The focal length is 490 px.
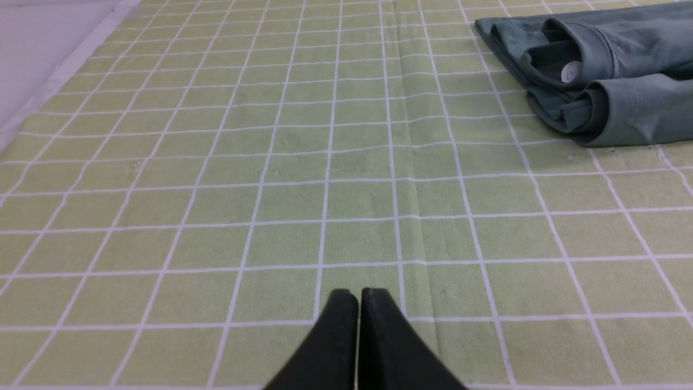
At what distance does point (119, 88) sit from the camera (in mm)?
483

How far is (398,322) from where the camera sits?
0.317ft

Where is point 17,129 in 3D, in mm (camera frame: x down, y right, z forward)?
(-63, -294, 435)

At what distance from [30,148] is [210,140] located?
0.499 feet

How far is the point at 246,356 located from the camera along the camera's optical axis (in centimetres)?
24.8

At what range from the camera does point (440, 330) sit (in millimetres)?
252

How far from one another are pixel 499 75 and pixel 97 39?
46.4cm

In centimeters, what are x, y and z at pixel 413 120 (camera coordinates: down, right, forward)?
(-6.7, 5.3, 40.6)

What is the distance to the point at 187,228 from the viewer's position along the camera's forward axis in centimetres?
32.3

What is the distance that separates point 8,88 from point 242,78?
0.833ft

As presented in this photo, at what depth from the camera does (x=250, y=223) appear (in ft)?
1.060

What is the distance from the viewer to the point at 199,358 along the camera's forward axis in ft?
0.817

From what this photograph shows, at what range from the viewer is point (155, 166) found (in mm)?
378

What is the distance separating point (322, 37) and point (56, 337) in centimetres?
40.2

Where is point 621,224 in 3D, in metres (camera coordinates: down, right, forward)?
(0.014, 0.168, 0.303)

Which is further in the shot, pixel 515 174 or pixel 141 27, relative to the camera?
pixel 141 27

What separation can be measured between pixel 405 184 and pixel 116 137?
250 millimetres

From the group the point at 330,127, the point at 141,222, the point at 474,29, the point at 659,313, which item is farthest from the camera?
the point at 474,29

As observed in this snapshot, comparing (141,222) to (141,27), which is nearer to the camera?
(141,222)

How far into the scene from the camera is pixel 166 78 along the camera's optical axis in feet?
1.618

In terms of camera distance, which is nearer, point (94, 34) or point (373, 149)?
point (373, 149)

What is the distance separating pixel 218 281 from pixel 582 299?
203 mm

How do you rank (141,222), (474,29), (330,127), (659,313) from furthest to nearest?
1. (474,29)
2. (330,127)
3. (141,222)
4. (659,313)
